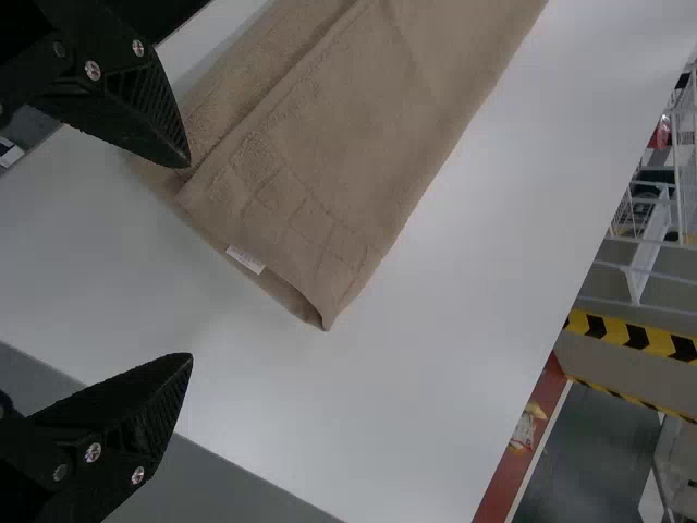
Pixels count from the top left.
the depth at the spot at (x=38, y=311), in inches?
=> Around 8 in.
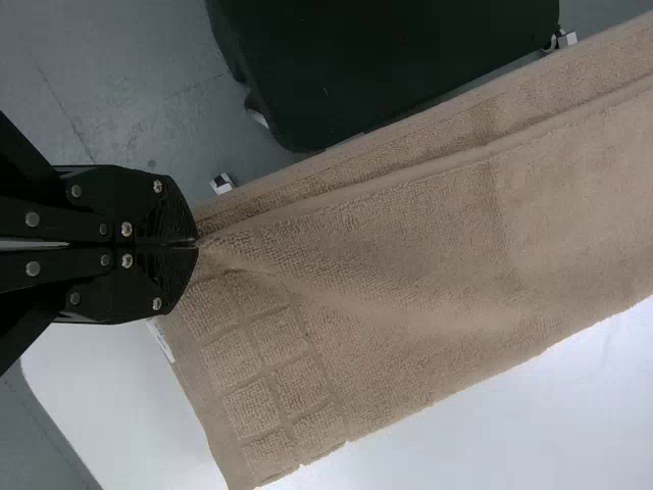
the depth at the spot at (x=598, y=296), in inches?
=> Around 11 in.
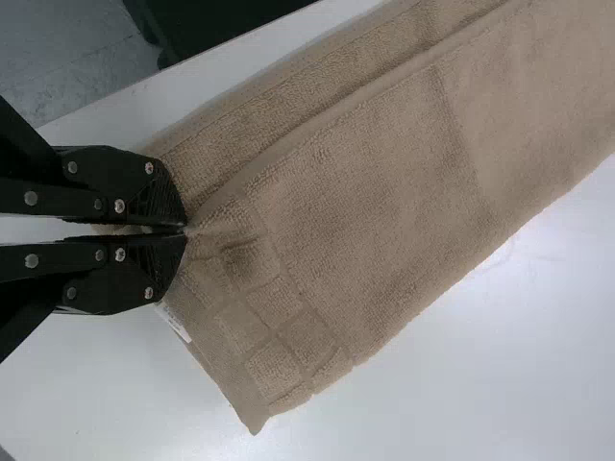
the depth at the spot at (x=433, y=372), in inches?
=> Around 11 in.
